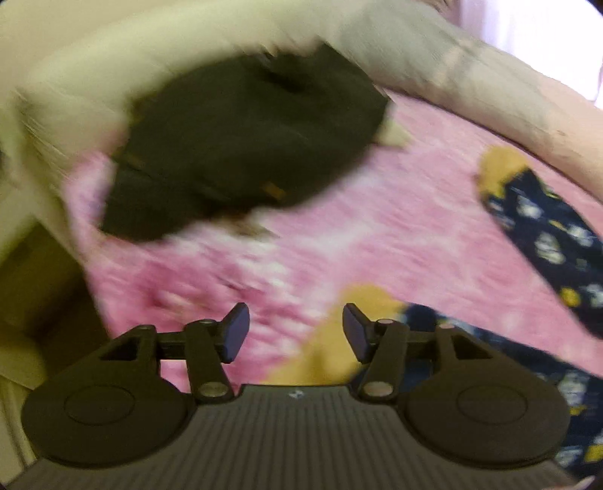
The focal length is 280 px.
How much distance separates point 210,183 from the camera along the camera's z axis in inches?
12.26

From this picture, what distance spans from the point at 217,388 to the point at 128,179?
1.079ft

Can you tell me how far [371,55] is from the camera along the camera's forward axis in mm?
542

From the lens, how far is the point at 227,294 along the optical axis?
30.1cm

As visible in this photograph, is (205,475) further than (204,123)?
No

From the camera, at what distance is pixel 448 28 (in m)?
0.652

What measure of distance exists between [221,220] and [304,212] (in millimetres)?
112

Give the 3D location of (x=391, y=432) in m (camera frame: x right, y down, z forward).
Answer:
(0.019, 0.039, 0.047)

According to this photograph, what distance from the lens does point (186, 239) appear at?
1.145 feet

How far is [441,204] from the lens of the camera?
0.374 m

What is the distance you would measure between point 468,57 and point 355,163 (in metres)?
0.552

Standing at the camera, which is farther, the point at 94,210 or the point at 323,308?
the point at 94,210

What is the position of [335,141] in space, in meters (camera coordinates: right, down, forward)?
(0.045, -0.139, 0.357)

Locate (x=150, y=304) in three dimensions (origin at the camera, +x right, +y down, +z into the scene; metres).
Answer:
(-0.180, 0.070, 0.297)

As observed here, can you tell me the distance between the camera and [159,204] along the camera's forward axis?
11.37 inches

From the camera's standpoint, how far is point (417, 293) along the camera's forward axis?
0.294 metres

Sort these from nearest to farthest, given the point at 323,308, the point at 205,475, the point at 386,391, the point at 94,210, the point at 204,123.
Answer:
the point at 205,475
the point at 386,391
the point at 323,308
the point at 204,123
the point at 94,210

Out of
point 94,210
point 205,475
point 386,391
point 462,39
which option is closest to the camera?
point 205,475

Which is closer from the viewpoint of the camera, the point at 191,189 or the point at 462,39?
the point at 191,189

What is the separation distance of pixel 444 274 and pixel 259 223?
241mm

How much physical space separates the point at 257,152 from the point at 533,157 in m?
0.581

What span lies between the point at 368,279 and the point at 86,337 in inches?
46.41

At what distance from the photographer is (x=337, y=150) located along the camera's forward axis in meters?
0.359
